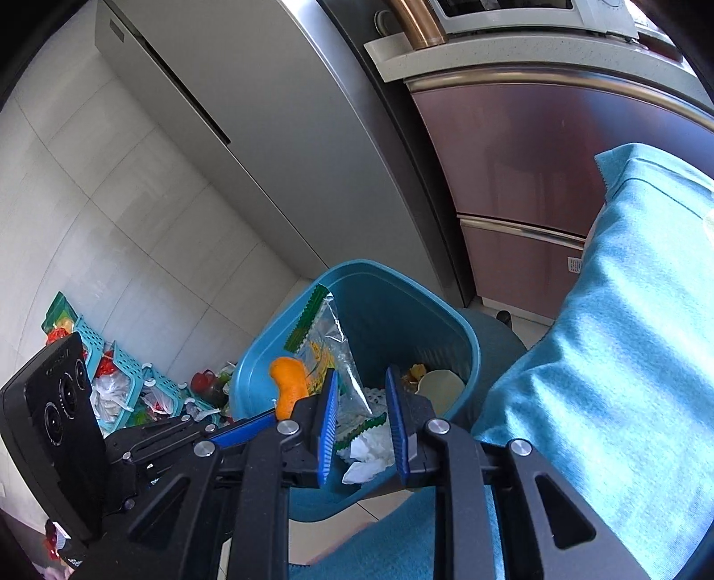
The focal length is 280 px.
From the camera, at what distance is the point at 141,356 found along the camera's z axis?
971 mm

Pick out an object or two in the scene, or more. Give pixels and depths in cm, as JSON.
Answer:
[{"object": "peel", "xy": [291, 383], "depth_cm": 16.0}, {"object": "bin", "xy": [445, 312], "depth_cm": 18.6}]

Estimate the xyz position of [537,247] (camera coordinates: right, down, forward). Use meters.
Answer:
(0.379, -0.132, 0.485)

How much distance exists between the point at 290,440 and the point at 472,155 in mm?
514

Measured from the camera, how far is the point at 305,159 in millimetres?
543

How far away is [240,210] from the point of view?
1073mm

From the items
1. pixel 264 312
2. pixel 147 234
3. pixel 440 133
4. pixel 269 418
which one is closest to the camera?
pixel 269 418

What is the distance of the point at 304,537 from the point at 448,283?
984 mm

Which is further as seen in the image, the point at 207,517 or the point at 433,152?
the point at 433,152

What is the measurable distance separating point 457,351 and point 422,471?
0.16 meters

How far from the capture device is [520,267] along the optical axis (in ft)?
1.86

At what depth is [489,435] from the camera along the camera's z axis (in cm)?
8.8

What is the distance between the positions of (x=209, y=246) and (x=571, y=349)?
1308mm

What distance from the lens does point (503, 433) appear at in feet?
0.28

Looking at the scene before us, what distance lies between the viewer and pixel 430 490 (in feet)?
0.28

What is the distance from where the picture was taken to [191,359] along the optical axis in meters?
1.17

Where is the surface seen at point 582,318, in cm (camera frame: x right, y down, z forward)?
(9.5, 0.4, 8.9)

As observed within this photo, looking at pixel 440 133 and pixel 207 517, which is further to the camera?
pixel 440 133
